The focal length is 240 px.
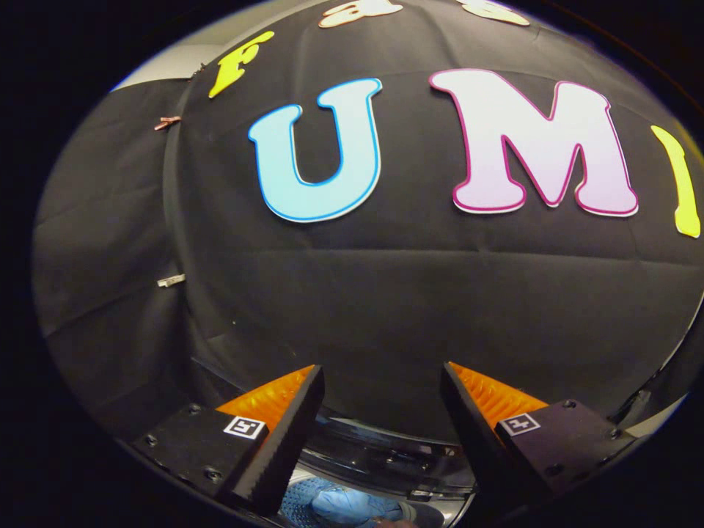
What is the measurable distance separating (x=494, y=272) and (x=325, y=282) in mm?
351

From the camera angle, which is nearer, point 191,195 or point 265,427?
point 265,427

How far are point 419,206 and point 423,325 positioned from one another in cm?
26.6

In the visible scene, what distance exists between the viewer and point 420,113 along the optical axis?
323mm

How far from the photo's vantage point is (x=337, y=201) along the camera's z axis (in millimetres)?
456

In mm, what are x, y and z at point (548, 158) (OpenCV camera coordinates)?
(300, -201, 247)

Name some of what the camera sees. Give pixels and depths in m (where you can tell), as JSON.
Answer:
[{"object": "small square black-and-white marker", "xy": [243, 426], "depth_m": 0.066}, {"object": "washing machine", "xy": [385, 459]}]

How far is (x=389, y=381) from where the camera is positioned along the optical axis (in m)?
0.55

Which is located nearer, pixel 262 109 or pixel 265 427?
pixel 265 427

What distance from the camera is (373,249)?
1.486 feet

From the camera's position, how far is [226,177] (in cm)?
59.5

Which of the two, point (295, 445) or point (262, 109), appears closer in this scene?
point (295, 445)

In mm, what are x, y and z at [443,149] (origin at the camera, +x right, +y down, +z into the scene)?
(142, -218, 331)

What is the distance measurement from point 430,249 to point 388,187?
5.75 inches

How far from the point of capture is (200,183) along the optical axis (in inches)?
26.31

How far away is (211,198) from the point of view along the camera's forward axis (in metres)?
0.66

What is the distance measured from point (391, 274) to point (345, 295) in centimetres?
12.7

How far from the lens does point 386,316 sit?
48.9 cm
